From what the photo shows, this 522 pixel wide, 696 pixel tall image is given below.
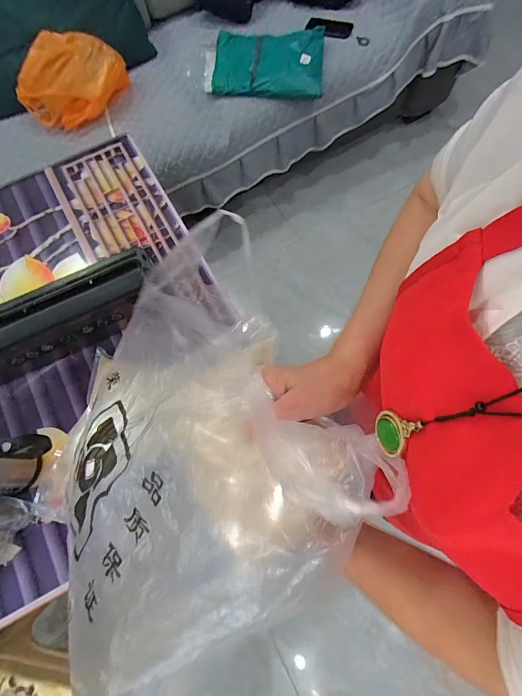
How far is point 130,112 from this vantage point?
1131 mm

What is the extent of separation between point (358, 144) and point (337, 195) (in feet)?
0.711

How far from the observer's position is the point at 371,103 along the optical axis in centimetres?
142.3

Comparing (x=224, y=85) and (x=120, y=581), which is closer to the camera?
(x=120, y=581)

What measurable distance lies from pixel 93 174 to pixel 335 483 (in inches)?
31.04

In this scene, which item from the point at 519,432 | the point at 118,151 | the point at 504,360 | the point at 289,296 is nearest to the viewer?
the point at 519,432

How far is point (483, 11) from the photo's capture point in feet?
4.313

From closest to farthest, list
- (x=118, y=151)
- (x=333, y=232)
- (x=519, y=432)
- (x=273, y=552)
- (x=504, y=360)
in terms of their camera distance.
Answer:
1. (x=519, y=432)
2. (x=504, y=360)
3. (x=273, y=552)
4. (x=118, y=151)
5. (x=333, y=232)

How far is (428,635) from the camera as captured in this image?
299mm

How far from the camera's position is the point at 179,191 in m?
1.226

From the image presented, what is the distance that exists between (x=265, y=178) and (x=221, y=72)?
0.389 meters

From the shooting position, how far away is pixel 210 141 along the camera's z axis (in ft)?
3.813

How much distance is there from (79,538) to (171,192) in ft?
3.644

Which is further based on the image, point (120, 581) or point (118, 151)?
point (118, 151)

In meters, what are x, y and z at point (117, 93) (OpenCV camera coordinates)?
(-0.415, -0.735, 1.092)

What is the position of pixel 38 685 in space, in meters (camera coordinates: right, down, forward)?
(-0.403, 0.614, 0.645)

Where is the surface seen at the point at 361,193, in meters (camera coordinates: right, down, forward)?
(0.442, -0.675, 1.630)

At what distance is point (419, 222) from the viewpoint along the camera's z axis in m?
0.358

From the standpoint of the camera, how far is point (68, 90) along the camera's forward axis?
1041 millimetres

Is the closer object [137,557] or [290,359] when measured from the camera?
[137,557]

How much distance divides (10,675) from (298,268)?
136.1 centimetres

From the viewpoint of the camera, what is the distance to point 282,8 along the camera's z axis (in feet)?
4.055

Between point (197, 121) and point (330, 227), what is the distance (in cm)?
67.4
